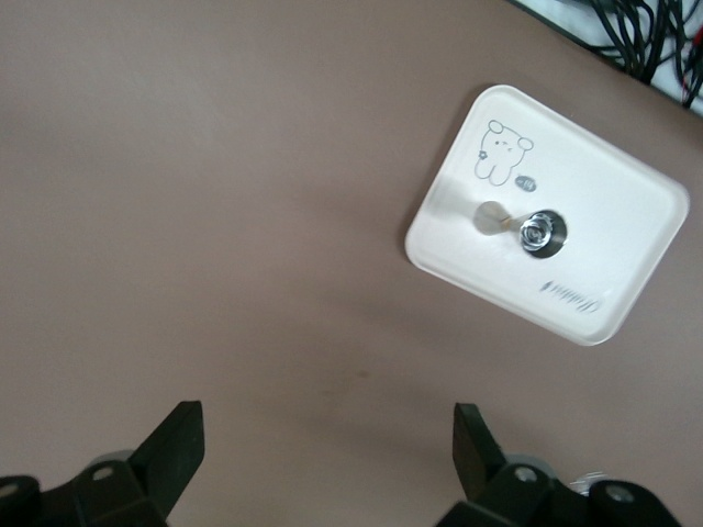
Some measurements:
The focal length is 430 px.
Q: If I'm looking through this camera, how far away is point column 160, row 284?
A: 48.0 centimeters.
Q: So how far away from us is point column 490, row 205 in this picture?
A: 49.9 centimeters.
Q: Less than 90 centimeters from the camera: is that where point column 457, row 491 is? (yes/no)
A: Yes.
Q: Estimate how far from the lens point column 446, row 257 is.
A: 50.8 centimeters.
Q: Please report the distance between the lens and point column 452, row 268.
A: 51.2 centimeters.
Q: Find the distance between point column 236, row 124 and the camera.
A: 44.8 centimeters.
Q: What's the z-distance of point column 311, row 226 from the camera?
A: 48.3 centimeters.
